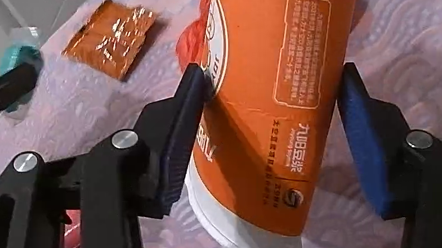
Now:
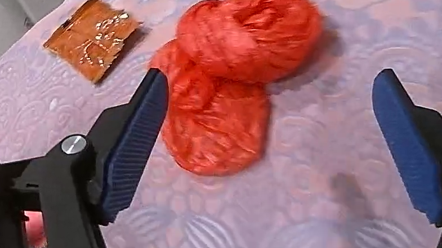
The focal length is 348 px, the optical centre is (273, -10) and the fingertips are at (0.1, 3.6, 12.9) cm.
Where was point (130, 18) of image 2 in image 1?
[148, 12]
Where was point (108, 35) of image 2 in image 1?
[127, 32]
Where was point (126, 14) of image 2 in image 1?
[143, 9]
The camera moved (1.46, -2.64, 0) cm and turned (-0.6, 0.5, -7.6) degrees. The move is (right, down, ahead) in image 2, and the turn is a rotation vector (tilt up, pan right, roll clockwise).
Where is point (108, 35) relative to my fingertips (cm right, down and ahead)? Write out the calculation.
Same point in image 1: (127, 32)
Lens distortion: too large to triangulate
Estimated depth ≈ 30.7 cm
Right of the camera ≈ -15.9 cm
Down from the camera ≈ 4.3 cm
From the fingertips = (right, down, depth) - fingertips = (-15.9, 4.3, 30.7) - (0.1, 3.6, 12.9) = (-16.0, 0.7, 17.8) cm
Would closing now pinch that exact spot? no
